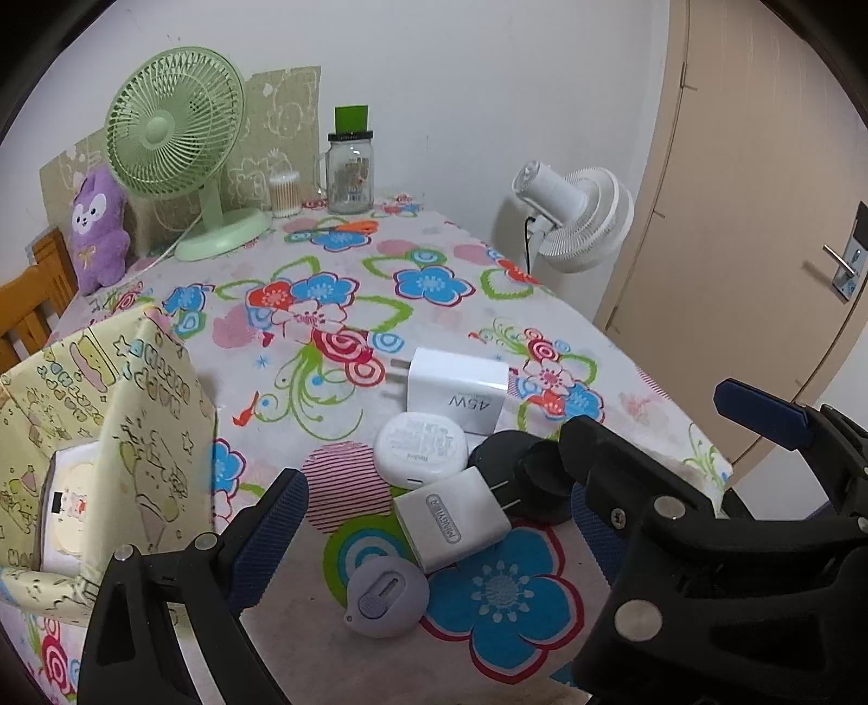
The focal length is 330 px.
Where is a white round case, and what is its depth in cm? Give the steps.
Pixel: (421, 445)
Edges: (374, 464), (462, 430)
Apparent span = √((462 - 374)² + (464 - 430)²) = 94 px
Actual span ≈ 5.3 cm
Depth = focal length × actual span / apparent span = 330 × 5.3 / 94 = 18.6 cm
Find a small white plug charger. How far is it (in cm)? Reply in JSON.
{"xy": [451, 521], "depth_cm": 14.5}
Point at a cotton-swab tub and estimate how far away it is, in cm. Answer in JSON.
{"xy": [285, 193], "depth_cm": 45.5}
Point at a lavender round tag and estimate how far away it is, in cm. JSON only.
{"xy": [388, 597], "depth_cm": 12.9}
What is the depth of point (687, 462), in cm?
19.9
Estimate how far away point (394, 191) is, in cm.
59.4
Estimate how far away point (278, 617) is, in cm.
11.9
